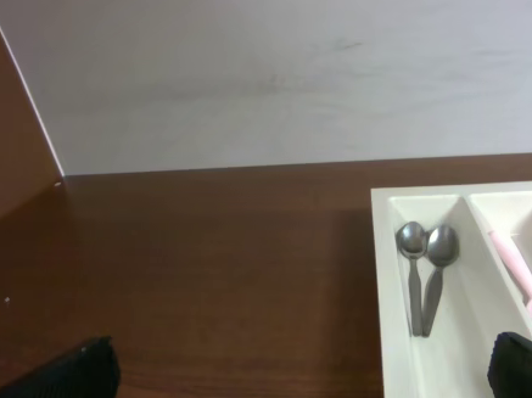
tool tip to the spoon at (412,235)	32 centimetres
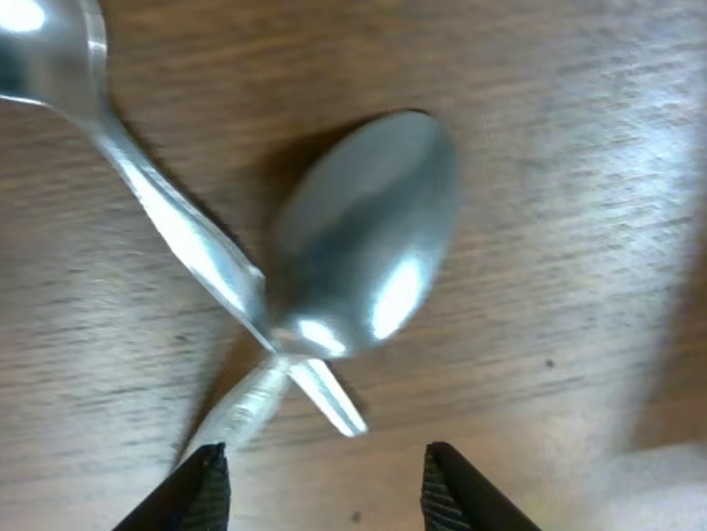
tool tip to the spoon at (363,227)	4 centimetres
